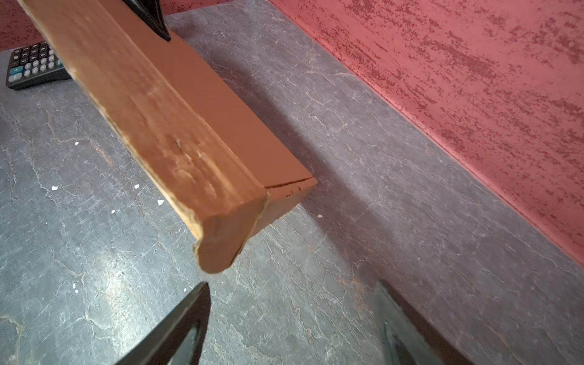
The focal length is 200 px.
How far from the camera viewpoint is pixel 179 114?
103 mm

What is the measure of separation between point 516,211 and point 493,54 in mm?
240

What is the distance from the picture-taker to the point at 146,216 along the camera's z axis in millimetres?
297

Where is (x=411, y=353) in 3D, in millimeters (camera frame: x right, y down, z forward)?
(41, 55, 68)

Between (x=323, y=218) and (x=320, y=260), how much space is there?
0.058m

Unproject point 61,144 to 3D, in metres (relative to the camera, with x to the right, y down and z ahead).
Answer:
(-0.382, -0.051, 0.344)

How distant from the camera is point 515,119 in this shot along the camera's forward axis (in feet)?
1.024

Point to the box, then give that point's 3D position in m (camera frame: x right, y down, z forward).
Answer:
[176,110], at (-0.057, -0.032, 0.105)

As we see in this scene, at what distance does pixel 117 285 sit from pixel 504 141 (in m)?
0.600

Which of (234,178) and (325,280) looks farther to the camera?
(325,280)

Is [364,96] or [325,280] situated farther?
[364,96]

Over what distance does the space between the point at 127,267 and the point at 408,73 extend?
56.4 centimetres

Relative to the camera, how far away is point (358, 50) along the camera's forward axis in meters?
0.491

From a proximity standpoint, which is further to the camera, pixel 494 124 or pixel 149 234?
pixel 494 124

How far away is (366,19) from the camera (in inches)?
17.32

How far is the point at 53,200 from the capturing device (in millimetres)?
298

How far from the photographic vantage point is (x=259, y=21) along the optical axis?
58.4 centimetres

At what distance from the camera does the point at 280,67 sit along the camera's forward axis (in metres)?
0.488
